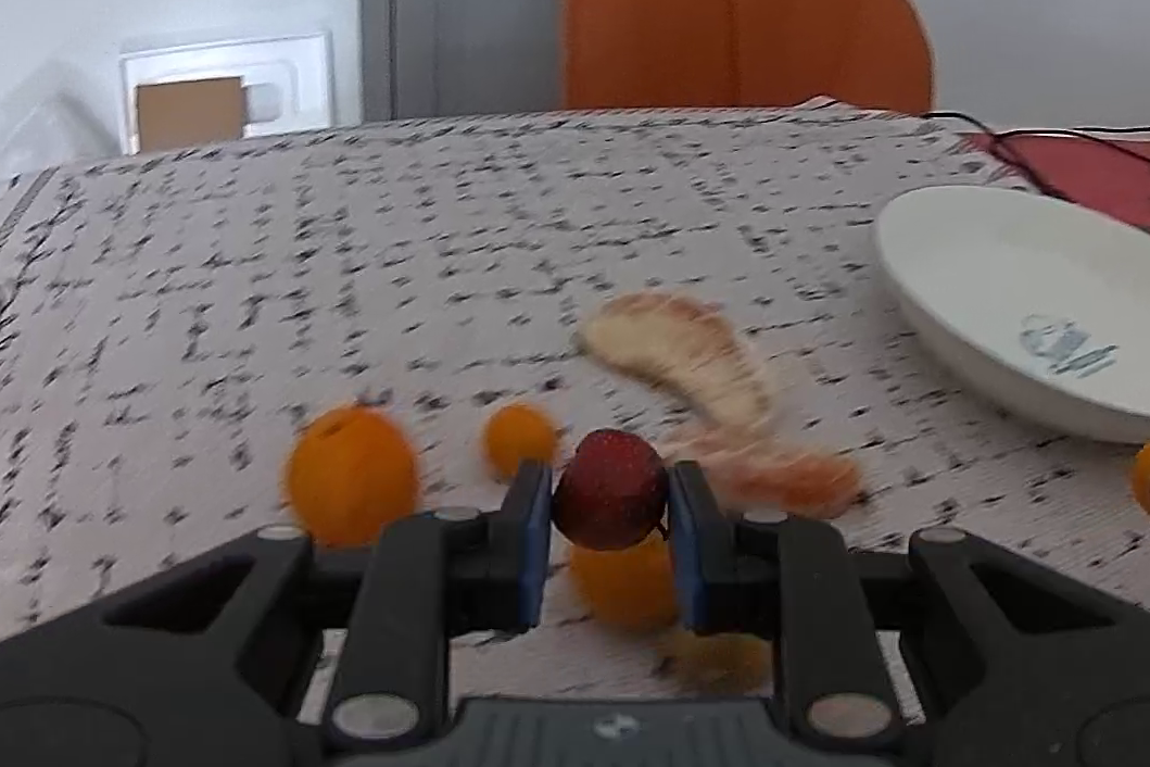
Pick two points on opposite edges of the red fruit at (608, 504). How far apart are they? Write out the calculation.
True size ≈ 2.1 cm
Opposite edges: (590, 548), (637, 436)
Size in the image = sqrt((637 - 590)^2 + (548 - 436)^2) = 121 px
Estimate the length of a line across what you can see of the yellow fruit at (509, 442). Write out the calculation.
True size ≈ 2.4 cm
Opposite edges: (485, 452), (554, 424)
Size in the image = sqrt((554 - 485)^2 + (452 - 424)^2) = 74 px
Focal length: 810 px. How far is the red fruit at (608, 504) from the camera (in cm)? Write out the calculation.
Depth = focal length * true size / size in the image = 810 * 2.1 / 121 = 14.1 cm
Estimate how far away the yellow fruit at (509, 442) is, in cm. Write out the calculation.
Depth = focal length * true size / size in the image = 810 * 2.4 / 74 = 26.3 cm
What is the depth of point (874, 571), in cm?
9.5
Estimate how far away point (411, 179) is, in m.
0.452
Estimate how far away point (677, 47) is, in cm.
81.6
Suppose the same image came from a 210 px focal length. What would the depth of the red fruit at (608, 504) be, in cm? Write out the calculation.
Depth = focal length * true size / size in the image = 210 * 2.1 / 121 = 3.6 cm
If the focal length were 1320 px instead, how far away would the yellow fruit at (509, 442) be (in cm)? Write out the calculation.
Depth = focal length * true size / size in the image = 1320 * 2.4 / 74 = 42.8 cm
